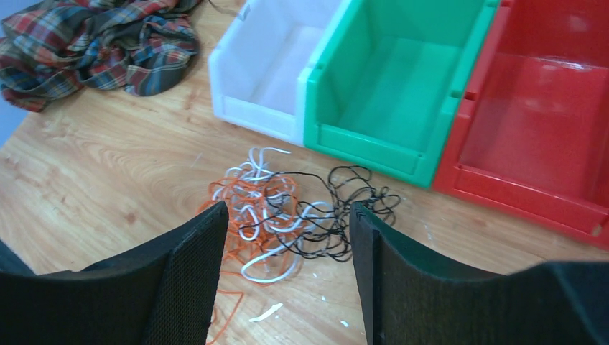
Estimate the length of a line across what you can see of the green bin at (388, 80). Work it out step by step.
Physical span ≈ 12.5 cm
Edges: (325, 48), (467, 96)
Span in pixels = √((467 − 325)² + (96 − 48)²) = 150 px
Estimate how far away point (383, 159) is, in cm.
26.3
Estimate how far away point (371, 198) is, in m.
0.290
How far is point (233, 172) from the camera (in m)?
0.350
